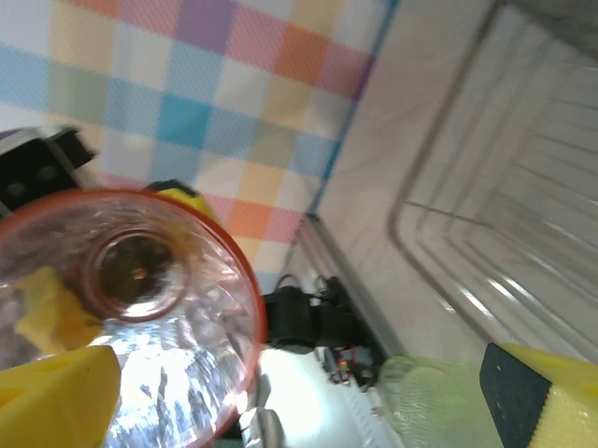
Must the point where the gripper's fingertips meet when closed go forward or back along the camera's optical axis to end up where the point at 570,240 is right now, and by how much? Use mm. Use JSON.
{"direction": "forward", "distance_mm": 215}

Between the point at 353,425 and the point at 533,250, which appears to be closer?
the point at 533,250

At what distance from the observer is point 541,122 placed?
0.35 meters

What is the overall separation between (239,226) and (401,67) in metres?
0.45

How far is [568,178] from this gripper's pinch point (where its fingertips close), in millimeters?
335

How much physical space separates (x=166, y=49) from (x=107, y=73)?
0.10 meters

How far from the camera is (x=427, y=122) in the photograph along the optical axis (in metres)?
0.50

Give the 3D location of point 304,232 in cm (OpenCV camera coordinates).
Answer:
(2.1, 1.7, 81.7)

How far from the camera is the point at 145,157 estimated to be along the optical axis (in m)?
0.68

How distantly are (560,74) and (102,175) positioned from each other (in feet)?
2.27

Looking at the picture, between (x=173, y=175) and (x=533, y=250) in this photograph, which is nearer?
(x=533, y=250)

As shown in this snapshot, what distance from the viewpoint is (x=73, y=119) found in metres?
0.62

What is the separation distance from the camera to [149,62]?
607 mm

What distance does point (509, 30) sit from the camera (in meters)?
0.40

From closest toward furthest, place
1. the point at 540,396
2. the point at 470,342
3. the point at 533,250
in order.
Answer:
the point at 540,396 → the point at 533,250 → the point at 470,342

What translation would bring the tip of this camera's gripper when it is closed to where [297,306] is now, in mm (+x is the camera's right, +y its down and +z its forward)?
(3, 81, 431)

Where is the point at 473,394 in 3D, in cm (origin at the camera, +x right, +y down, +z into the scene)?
(17.4, 16.5, 35.5)

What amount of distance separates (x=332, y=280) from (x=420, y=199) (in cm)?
23.3

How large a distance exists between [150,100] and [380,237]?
0.46 metres

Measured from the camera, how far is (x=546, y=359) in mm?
80

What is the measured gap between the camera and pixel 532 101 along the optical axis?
0.36 m

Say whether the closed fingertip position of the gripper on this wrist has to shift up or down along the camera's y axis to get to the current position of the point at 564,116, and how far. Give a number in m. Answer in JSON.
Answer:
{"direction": "up", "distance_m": 0.134}

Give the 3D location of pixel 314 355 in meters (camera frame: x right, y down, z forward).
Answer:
(0.037, 0.241, 0.680)

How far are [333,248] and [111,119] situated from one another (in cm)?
45.4

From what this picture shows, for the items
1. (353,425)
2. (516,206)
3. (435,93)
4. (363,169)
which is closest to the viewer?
(516,206)

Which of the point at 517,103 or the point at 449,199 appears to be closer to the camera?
the point at 517,103

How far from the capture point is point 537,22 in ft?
1.21
